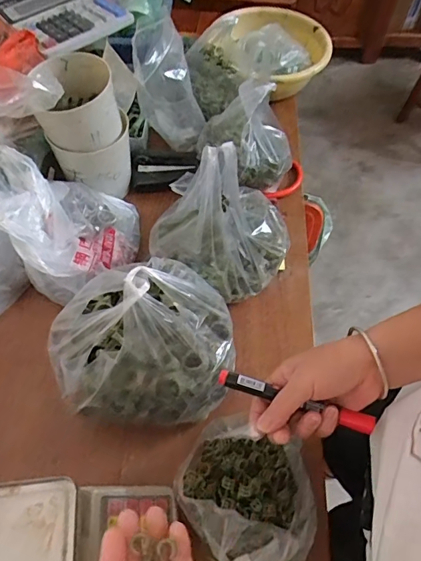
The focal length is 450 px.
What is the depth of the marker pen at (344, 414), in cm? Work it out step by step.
Edge pixels: (219, 375), (374, 427)
Real size across the view: about 15.3 cm
Size in the image = sqrt((374 - 219)^2 + (427 - 375)^2) = 163 px
Distance = focal length * real size / size in the image = 450 * 15.3 / 163 = 42.2 cm
